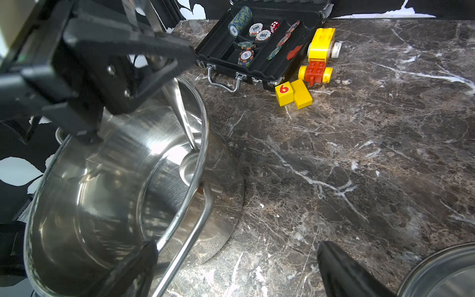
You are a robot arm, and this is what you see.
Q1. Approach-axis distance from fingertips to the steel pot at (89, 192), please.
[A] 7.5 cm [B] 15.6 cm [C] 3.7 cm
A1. B

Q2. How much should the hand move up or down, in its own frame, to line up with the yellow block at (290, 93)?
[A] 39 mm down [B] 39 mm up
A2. B

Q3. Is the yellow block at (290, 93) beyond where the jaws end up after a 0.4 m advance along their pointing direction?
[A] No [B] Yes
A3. A

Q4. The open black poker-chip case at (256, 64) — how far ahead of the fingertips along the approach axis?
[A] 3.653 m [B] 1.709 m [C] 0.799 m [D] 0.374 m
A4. D

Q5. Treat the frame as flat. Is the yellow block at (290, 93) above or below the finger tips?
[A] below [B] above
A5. B

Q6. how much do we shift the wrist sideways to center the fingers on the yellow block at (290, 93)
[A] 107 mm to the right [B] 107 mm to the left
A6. A

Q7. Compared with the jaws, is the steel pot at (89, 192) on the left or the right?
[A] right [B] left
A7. B

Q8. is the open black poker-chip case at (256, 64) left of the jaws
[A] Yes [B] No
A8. B

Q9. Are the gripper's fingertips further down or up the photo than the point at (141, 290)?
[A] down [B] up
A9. B

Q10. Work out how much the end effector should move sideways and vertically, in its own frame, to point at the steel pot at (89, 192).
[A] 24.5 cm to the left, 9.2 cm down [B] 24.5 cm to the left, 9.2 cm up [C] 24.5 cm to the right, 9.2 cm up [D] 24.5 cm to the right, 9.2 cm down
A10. A

